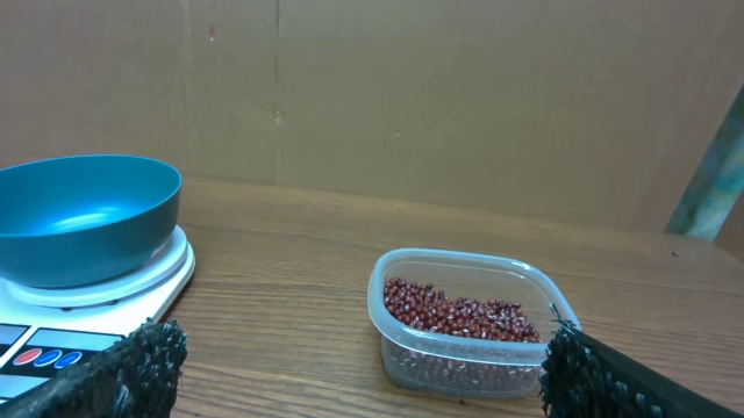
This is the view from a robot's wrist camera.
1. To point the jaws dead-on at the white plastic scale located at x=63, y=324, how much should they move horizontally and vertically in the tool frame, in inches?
Move the gripper 9.5 inches left and 5.3 inches down.
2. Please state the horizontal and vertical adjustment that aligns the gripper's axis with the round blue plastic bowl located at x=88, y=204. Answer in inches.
You'd move 11.9 inches left and 3.7 inches down.
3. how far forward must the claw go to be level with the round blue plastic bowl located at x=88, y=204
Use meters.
Around 0.293 meters to go.
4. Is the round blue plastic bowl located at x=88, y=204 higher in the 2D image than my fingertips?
Yes.
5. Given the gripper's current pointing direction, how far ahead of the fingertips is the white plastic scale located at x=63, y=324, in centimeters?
Still 15.4 centimeters.
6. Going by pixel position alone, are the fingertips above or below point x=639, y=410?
The fingertips appear above point x=639, y=410 in the shot.
